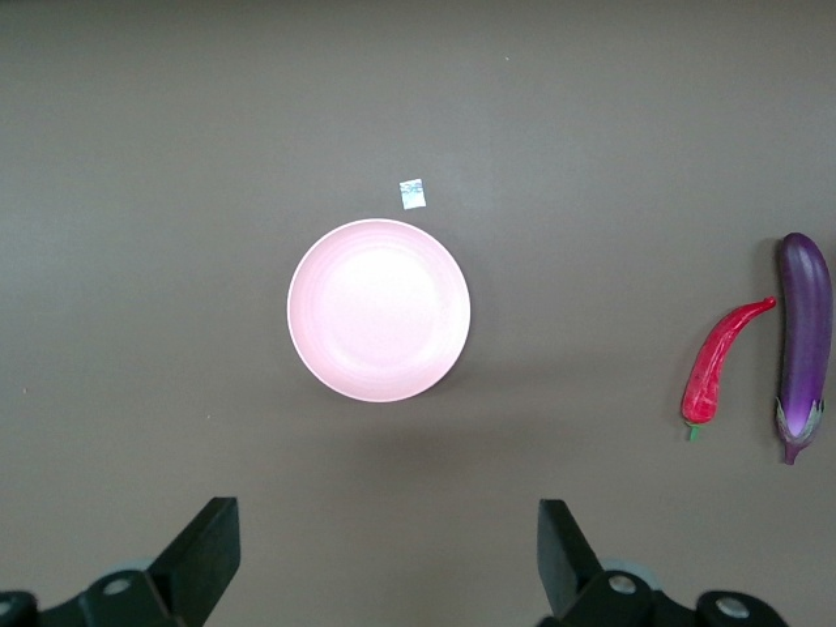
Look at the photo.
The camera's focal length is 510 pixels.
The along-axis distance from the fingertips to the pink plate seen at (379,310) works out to 405 mm.
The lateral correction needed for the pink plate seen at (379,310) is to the left.
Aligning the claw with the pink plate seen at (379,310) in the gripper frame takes 38 mm left and 37 mm up.
